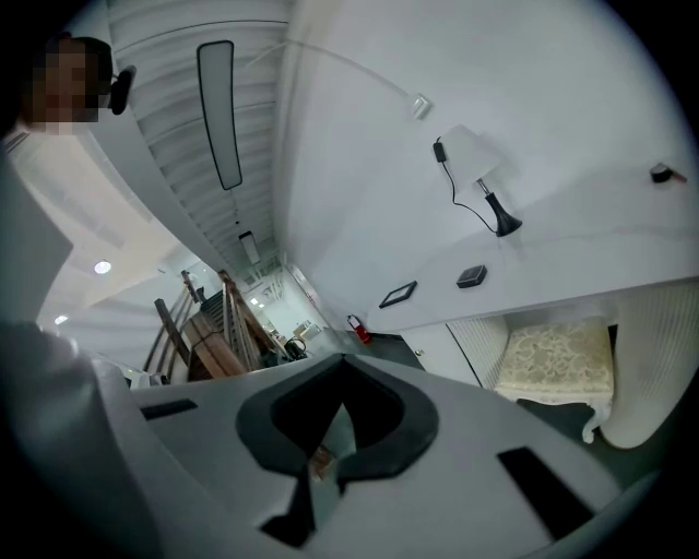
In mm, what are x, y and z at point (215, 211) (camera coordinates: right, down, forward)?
(-1753, -841, 1783)

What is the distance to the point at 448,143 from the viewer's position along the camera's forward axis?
363mm

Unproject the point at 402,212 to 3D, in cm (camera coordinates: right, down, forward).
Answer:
(31.3, -35.3, 88.2)

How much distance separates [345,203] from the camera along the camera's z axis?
1200 mm

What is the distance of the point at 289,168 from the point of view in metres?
1.491

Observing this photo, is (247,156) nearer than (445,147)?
No

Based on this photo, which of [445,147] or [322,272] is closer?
[445,147]

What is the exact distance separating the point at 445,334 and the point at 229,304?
2603 mm

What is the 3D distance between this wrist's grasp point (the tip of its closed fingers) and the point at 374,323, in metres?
0.519

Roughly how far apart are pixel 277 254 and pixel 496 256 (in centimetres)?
423.7

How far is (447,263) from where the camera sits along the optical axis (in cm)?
59.9

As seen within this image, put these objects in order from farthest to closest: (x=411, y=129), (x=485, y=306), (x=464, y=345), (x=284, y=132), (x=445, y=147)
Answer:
(x=284, y=132)
(x=411, y=129)
(x=464, y=345)
(x=445, y=147)
(x=485, y=306)

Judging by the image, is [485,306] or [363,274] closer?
[485,306]

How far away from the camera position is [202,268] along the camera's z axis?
3651 millimetres

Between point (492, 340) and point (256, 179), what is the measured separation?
2635mm

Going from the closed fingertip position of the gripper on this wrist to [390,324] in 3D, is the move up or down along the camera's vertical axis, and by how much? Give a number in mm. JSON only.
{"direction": "down", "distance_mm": 109}

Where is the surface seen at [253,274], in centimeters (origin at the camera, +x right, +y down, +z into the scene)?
(-249.4, 0.7, 407.5)

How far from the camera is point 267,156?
1.625 meters

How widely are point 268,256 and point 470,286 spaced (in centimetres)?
396.6

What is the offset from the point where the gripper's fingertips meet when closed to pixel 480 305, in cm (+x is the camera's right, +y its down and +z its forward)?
(27.7, 1.0, 17.5)

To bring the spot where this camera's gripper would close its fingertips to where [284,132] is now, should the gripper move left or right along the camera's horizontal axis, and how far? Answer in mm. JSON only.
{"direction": "left", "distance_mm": 576}

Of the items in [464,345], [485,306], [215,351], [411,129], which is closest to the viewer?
[485,306]

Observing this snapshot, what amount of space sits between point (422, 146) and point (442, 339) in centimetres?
78.4

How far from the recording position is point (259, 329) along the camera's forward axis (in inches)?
107.57

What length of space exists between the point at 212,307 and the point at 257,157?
3795 millimetres

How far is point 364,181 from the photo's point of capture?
95.4 centimetres

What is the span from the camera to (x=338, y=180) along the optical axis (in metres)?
1.116
